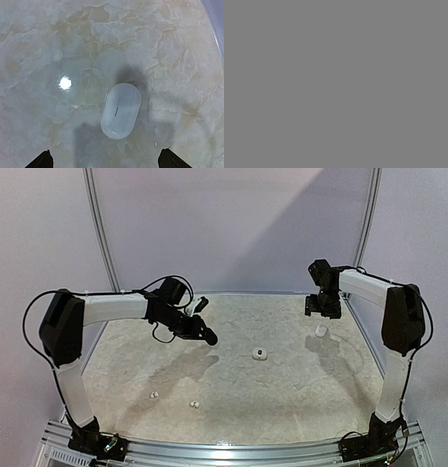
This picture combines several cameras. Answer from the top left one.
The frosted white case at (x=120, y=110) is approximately 3.9 cm in width.
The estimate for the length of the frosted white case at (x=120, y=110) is 6.7 cm.
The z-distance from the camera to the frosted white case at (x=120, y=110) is 16.2 cm.
